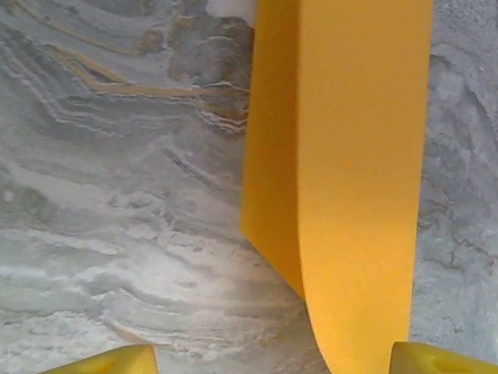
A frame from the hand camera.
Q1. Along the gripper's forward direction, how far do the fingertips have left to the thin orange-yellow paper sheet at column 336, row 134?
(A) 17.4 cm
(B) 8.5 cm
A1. B

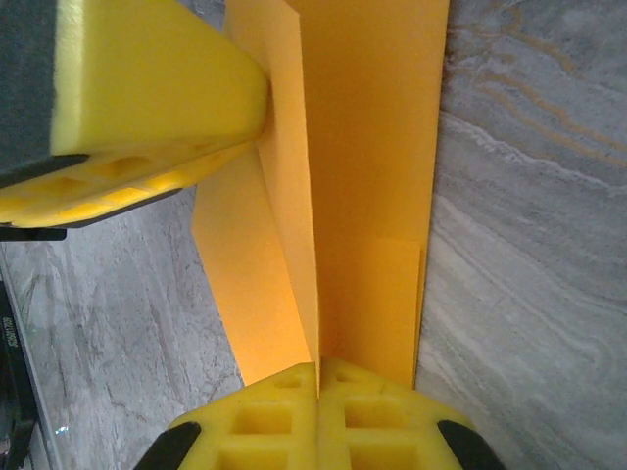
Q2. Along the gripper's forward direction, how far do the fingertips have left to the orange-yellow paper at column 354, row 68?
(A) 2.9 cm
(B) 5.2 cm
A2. A

